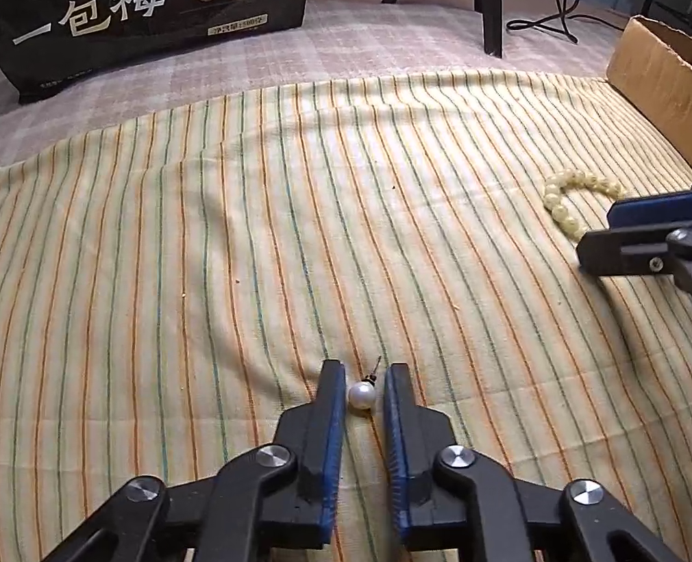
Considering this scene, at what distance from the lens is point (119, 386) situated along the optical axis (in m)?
0.118

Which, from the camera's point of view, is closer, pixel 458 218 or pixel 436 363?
pixel 436 363

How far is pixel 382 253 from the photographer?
0.156 m

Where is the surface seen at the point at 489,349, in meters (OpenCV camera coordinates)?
(0.048, 0.023, 0.135)

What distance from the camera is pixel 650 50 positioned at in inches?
8.30

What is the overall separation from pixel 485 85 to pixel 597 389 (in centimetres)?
19.3

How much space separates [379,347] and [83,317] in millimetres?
104

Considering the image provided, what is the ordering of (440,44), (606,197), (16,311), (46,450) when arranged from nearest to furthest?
(46,450), (16,311), (606,197), (440,44)

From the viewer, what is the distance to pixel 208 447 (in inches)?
4.37

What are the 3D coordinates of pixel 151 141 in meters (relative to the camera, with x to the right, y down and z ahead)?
(-0.097, -0.068, 0.185)

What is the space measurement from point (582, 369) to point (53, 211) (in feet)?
0.741

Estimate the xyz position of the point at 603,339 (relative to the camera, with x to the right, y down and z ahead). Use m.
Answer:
(0.097, 0.023, 0.138)

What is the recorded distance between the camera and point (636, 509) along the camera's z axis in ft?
0.331

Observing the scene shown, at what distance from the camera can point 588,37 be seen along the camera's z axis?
348 millimetres

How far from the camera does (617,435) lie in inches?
4.57

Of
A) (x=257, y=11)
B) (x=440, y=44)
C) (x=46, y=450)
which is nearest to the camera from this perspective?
(x=46, y=450)

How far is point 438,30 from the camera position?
29.8cm

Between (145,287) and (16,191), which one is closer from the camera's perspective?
(145,287)

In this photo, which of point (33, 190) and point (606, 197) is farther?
point (606, 197)

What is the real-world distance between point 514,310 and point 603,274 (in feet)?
0.142

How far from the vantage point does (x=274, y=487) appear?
0.065 meters

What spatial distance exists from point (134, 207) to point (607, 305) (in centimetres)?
19.8

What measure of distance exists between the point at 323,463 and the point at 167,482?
6.2 centimetres
